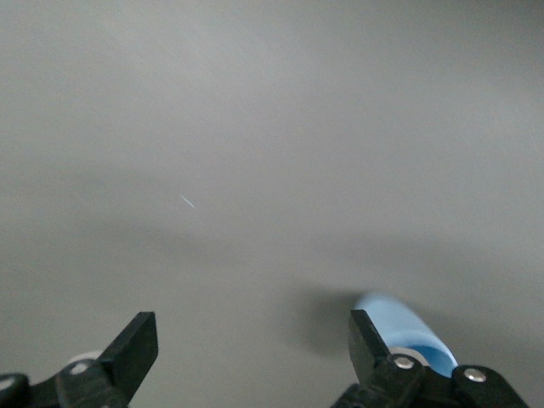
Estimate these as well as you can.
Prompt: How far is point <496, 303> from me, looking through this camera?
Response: 35.7 centimetres

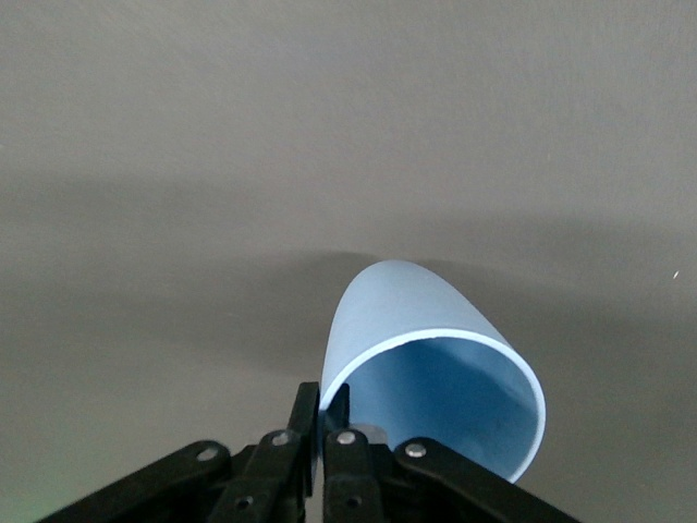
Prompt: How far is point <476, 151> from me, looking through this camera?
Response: 24.7 centimetres

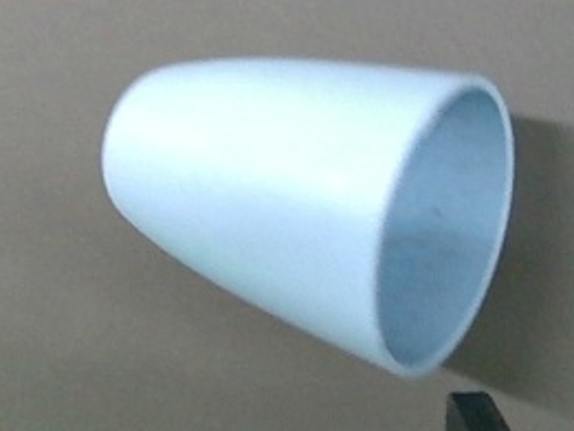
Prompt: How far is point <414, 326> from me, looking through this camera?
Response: 22.9 centimetres

